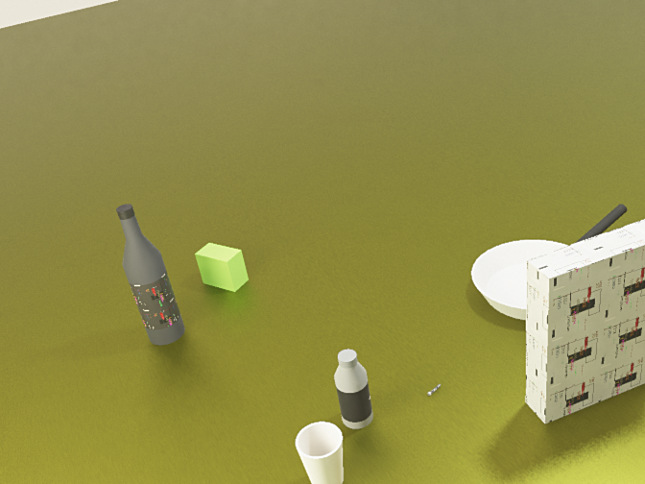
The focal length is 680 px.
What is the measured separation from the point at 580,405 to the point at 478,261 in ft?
1.317

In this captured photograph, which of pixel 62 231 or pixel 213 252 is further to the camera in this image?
pixel 62 231

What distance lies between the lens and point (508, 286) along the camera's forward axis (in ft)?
4.550

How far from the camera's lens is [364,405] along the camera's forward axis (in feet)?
3.638

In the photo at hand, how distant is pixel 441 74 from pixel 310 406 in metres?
1.710

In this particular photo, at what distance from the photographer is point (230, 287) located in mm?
1526

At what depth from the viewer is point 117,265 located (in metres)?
1.705

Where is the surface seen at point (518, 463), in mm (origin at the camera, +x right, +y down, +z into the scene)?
(294, 332, 1022)

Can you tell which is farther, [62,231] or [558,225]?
[62,231]

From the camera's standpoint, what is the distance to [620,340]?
3.430 feet

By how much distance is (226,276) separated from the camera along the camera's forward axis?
4.958 feet

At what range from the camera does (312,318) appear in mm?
1402

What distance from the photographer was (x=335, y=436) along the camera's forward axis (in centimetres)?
102.8

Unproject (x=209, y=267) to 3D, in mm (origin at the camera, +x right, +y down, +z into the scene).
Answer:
(-252, 57, 1530)

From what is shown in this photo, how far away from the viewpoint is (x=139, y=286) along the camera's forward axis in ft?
4.352

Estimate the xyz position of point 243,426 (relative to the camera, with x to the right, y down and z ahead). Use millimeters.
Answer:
(-136, 316, 1172)

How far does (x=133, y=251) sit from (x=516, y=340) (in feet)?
2.412

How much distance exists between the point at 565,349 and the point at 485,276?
0.409 m

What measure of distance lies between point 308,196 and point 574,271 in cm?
101.8

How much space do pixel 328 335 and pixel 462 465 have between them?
15.78 inches
